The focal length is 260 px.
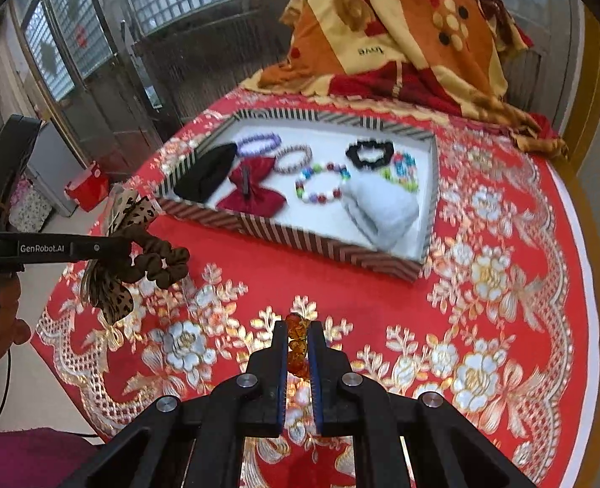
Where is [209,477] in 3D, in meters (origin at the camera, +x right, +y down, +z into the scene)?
(-0.019, 0.048, 0.035)

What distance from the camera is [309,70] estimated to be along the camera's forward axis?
19.94 inches

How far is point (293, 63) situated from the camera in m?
0.53

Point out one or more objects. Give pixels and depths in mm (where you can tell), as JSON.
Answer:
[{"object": "orange patterned blanket", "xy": [395, 49]}, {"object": "red box", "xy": [87, 187], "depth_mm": 1750}, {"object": "tray", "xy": [289, 234], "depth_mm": 241}, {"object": "amber bead bracelet", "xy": [296, 343]}, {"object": "red bow", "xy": [254, 192], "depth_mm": 299}]

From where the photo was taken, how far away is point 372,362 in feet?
0.62

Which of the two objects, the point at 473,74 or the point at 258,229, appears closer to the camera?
the point at 258,229

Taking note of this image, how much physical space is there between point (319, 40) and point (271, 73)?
0.15m

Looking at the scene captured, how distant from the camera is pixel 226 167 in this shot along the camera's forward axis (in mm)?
343

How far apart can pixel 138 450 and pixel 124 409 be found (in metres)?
0.22

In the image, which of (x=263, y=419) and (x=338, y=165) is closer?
(x=263, y=419)

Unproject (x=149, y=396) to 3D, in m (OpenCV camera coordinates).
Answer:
(-0.143, 0.143, 0.185)

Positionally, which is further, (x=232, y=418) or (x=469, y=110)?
(x=469, y=110)

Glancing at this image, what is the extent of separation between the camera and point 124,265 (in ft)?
0.62

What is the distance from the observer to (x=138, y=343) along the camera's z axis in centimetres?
21.9

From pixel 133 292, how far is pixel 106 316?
0.08m

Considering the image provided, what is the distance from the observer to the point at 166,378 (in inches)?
7.71

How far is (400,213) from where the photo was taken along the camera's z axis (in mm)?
219

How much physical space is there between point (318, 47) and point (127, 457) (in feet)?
2.27
